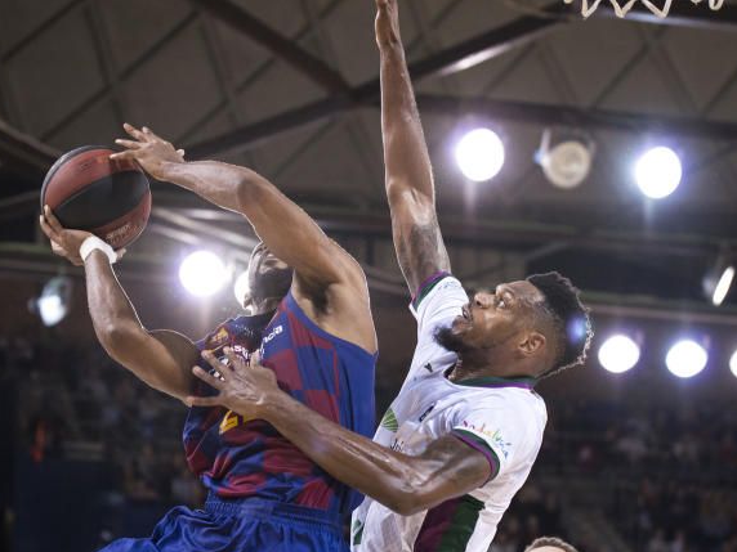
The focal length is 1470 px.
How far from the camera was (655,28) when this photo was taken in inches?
758

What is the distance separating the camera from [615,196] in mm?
20682

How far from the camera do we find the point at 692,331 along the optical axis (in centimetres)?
1820

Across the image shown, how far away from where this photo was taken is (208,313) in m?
19.7

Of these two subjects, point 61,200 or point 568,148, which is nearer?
point 61,200

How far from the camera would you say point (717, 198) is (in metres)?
20.5

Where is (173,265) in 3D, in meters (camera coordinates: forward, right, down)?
(17.06, -2.27, -0.12)

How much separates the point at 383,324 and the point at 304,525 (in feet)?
63.4

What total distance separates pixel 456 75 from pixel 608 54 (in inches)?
80.8

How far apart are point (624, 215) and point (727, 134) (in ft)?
10.2

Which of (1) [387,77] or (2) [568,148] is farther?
(2) [568,148]

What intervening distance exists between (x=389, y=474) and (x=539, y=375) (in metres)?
1.04

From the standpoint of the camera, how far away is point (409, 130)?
219 inches

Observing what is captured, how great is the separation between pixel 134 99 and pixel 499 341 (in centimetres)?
1432

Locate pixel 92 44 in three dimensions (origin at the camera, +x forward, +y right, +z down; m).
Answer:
(18.42, -3.46, -2.90)

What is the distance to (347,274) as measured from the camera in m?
4.65

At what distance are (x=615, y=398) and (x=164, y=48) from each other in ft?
34.6

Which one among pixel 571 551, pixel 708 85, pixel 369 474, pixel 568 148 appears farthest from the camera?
pixel 708 85

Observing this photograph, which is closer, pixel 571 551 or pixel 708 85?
pixel 571 551

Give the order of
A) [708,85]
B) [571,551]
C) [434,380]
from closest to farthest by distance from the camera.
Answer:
[434,380] → [571,551] → [708,85]

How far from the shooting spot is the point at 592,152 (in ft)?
43.6

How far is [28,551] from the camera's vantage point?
1825cm

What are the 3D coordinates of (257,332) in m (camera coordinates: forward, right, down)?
(4.97, -0.38, 0.19)
